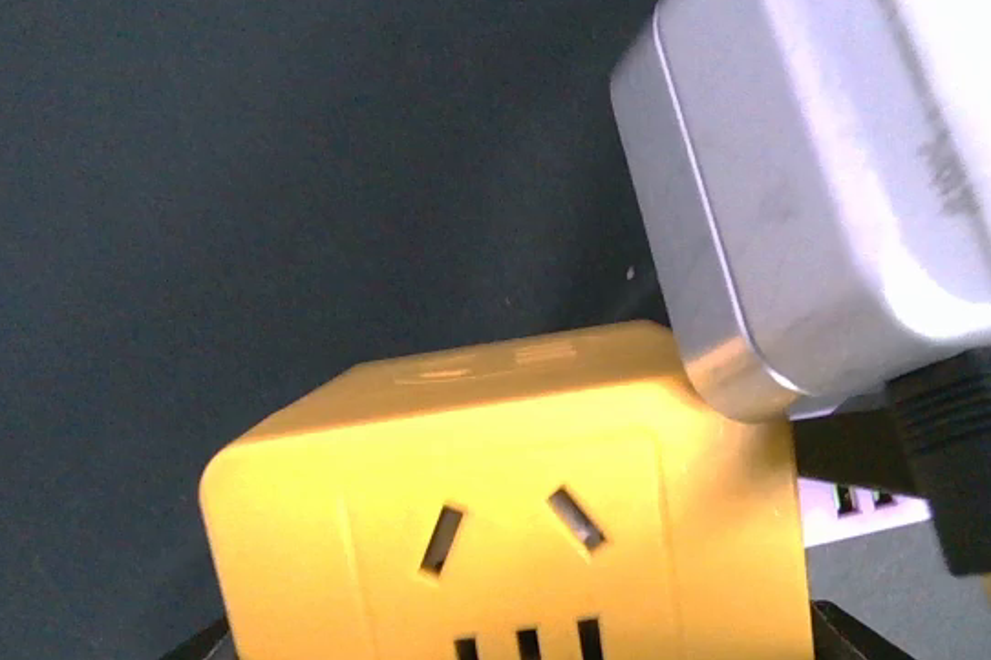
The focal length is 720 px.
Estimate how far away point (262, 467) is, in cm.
7.2
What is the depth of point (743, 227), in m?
0.06
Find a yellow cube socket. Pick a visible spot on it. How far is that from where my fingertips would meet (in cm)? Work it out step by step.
Where the fingertips would meet: at (547, 635), depth ≈ 9.6 cm
Yellow cube socket: at (511, 569), depth ≈ 6.9 cm
Ahead = object depth - fingertip depth = 6.9 - 9.6 = -2.7 cm
Right of the fingertips ≈ -0.4 cm
Down from the fingertips ≈ -1.6 cm
Total distance = √(ahead² + right² + down²) = √((-2.7)² + (-0.4)² + (-1.6)²) = 3.2 cm
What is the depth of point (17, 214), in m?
0.20
